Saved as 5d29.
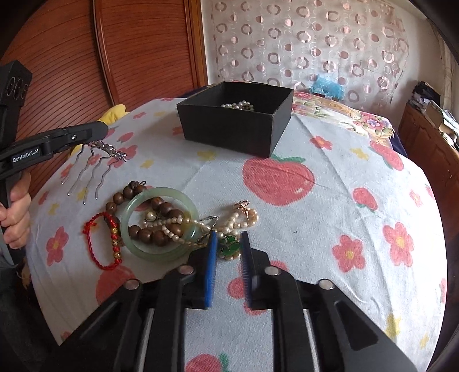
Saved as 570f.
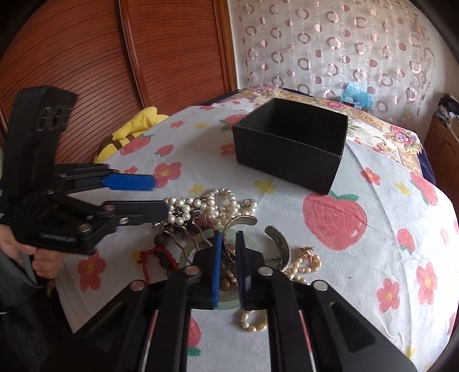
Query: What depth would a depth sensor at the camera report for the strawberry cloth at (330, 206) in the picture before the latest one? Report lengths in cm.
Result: 15.1 centimeters
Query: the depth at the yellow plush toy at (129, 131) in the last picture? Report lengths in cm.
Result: 54.3 centimeters
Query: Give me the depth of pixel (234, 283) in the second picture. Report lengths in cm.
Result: 12.6 centimeters
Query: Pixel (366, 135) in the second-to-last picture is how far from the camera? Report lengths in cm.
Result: 75.6 centimeters
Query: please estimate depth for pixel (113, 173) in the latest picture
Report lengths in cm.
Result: 15.5 centimeters
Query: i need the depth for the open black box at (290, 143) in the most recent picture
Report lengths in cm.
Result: 16.5 centimeters
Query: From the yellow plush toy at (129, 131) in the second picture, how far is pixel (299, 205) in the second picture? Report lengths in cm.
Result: 61.5 centimeters
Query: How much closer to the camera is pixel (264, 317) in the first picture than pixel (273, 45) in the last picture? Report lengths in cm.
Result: 132.5 centimeters
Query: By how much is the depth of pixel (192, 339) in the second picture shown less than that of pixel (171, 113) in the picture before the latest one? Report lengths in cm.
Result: 22.3 centimeters
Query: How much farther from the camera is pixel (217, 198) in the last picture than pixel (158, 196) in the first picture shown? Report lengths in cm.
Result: 4.0 centimeters
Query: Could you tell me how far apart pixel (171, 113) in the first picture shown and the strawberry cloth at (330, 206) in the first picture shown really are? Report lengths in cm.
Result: 32.8 centimeters
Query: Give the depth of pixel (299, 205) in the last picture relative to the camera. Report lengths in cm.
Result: 17.8 centimeters
